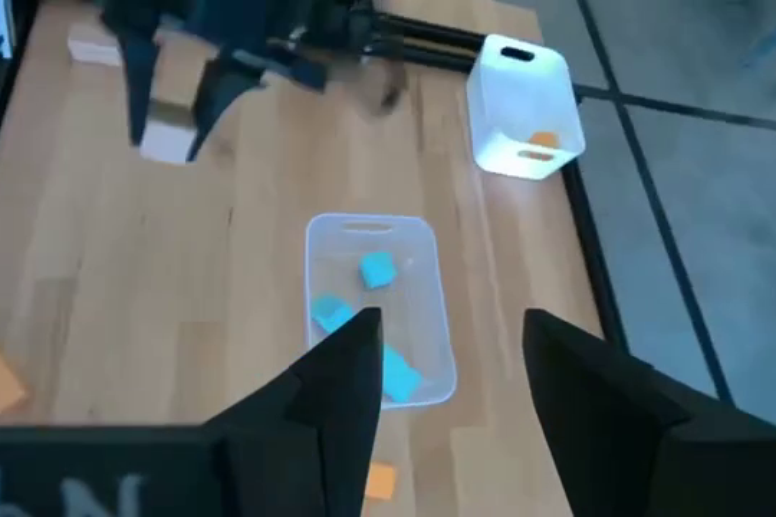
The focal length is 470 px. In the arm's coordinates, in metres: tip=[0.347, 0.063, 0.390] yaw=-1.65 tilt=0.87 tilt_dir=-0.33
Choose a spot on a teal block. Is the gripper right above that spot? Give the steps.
Teal block: pixel (377, 264)
Going straight down, the gripper lands at: (295, 453)
Offset right in the image ≈ 0.066 m
Offset up in the image ≈ 0.199 m
Image right, in the arm's axes = (cos(yaw), sin(yaw)) = (cos(-1.65), sin(-1.65)) = (-0.079, -0.997)
Image up, in the arm's axes = (-sin(yaw), cos(yaw)) = (0.997, -0.079)
Move = offset right × image right + offset up × image up = 0.066 × (-0.079, -0.997) + 0.199 × (0.997, -0.079) = (0.193, -0.082) m
Target = tip + move = (0.347, 0.063) + (0.193, -0.082) = (0.540, -0.019) m
Distance to move = √(0.193² + (-0.082)²) = 0.210 m
Lined up (within 0.02 m)? 0.210 ≥ 0.02, so no
